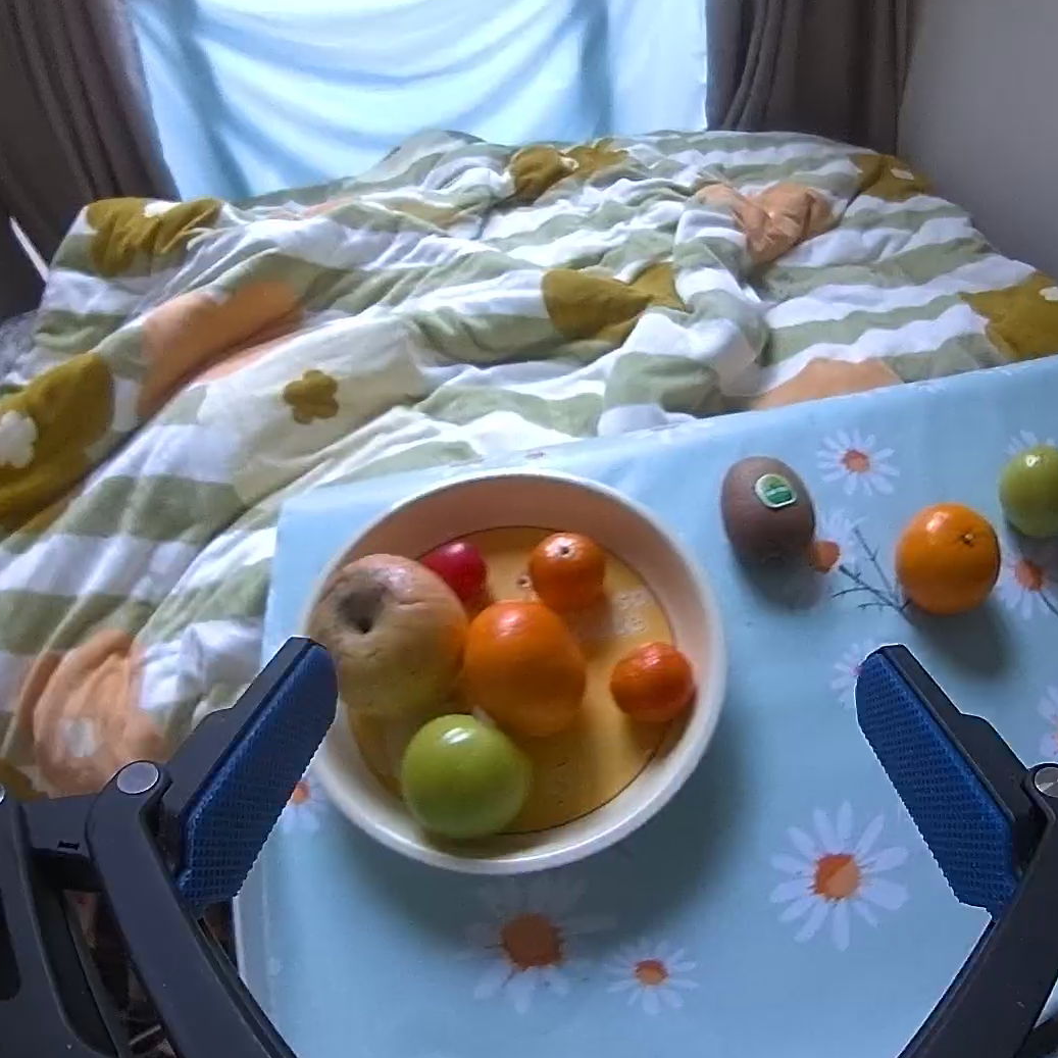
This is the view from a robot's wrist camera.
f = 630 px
**Question:** Would it be incorrect to say the kiwi sits farther from the lens than the green apple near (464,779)?
**Answer:** no

**Question:** If the green apple is towed to the left on screen, is it being pulled toward the kiwi?
**Answer:** no

**Question:** Tap the green apple on its right side, camera view. Does the green apple end up farther or closer, relative to the kiwi?
**Answer:** farther

**Question:** Scanning the photo from top to bottom, which of the kiwi or the green apple would you reach first?
**Answer:** the kiwi

